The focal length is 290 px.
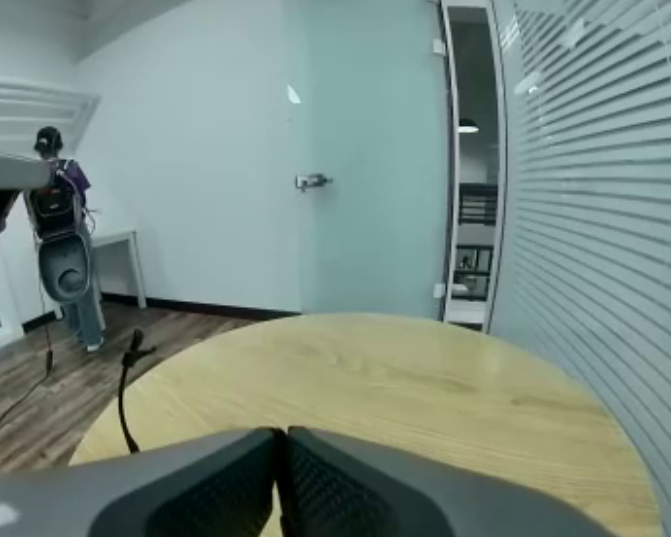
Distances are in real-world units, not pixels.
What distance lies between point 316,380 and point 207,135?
2006mm

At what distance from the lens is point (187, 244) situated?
2.08 metres

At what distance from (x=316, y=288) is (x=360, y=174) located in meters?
0.77

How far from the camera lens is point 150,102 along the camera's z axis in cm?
183.4

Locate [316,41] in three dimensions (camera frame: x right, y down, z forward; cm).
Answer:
(-7.0, -133.8, 151.3)

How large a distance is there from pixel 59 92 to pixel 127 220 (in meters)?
1.25

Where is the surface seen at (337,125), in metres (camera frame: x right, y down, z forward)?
(0.028, -0.824, 1.625)

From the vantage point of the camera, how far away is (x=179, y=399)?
297mm

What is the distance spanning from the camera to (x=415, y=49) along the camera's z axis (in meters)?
1.42

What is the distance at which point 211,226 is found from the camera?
2.00 metres

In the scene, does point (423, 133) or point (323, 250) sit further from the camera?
point (323, 250)

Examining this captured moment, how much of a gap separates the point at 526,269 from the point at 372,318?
41.6 centimetres

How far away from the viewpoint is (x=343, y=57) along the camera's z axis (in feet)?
4.95

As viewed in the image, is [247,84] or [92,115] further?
[92,115]

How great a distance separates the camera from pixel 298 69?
1.58 metres

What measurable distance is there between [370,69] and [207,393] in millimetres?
1773

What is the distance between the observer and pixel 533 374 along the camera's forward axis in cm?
35.6

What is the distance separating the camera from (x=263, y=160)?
179.2 centimetres

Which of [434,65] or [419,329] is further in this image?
[434,65]

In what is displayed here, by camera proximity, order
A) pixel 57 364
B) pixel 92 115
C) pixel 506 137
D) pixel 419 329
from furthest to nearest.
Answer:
1. pixel 92 115
2. pixel 57 364
3. pixel 506 137
4. pixel 419 329

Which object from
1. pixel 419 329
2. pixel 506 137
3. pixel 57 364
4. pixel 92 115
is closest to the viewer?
pixel 419 329

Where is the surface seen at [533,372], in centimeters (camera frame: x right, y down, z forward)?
(27.4, 13.6, 36.0)

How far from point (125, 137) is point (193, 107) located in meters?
0.76
